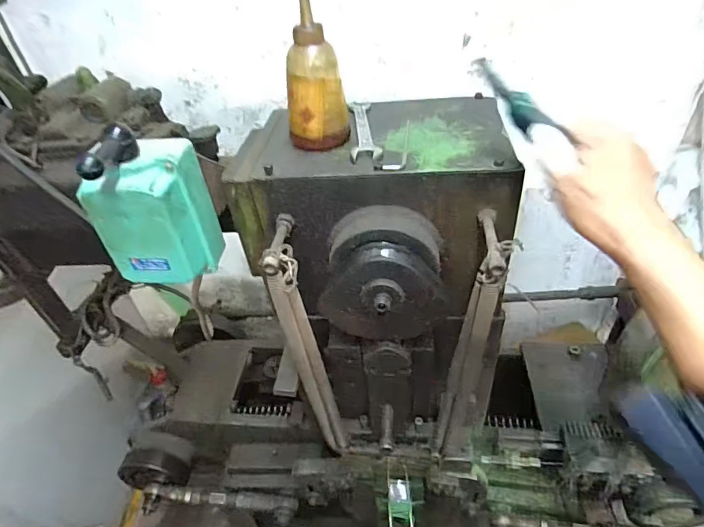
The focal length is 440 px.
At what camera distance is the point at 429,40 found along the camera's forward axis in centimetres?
90.9

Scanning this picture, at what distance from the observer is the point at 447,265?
0.49 m

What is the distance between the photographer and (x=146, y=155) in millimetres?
378

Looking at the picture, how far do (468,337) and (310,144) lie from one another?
0.26 m

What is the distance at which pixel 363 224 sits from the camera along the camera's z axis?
0.45 meters

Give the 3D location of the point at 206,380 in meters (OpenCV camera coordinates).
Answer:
(-0.270, 0.218, 0.821)

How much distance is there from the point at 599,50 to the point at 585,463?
0.83 meters

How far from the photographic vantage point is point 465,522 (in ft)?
4.01

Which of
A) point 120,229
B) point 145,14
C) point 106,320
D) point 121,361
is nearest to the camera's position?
point 120,229

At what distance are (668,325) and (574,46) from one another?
858mm

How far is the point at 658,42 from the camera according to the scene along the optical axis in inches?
36.25

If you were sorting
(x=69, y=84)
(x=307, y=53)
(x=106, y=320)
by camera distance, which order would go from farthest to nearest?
1. (x=106, y=320)
2. (x=69, y=84)
3. (x=307, y=53)

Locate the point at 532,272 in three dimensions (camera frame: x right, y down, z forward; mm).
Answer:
(545, 28, 1333)

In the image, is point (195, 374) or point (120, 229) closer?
point (120, 229)

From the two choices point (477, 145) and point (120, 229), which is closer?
point (120, 229)

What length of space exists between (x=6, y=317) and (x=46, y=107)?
0.66m

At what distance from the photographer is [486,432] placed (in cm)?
72.7

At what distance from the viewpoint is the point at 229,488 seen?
789mm

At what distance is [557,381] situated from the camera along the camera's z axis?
30.84 inches

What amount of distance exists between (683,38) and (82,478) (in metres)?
1.81

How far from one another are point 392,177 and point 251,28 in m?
0.65

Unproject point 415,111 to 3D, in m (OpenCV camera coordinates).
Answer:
(0.077, -0.184, 0.534)

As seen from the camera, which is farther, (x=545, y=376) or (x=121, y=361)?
(x=121, y=361)
